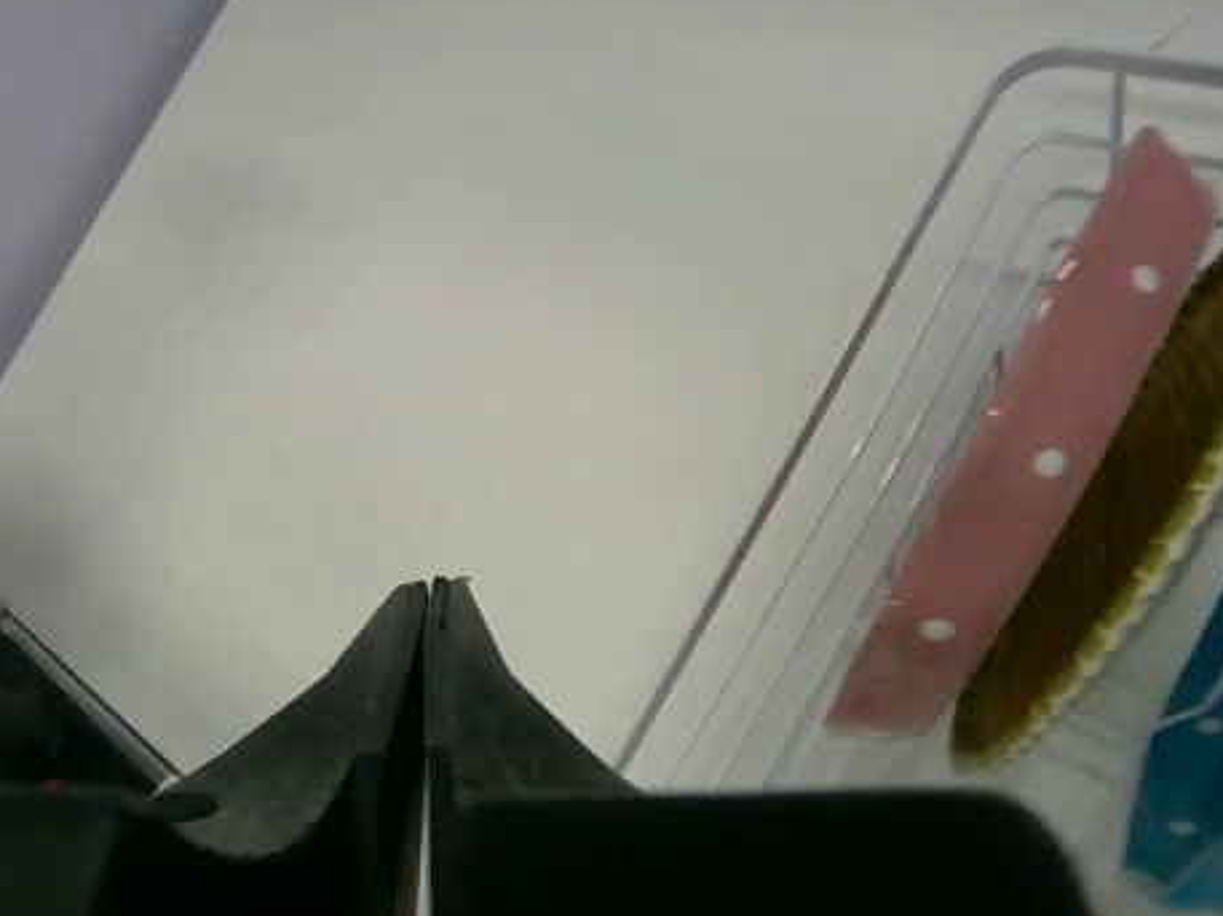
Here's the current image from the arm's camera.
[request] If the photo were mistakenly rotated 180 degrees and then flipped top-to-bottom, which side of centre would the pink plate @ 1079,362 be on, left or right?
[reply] left
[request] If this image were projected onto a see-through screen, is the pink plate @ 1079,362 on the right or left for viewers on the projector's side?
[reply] right
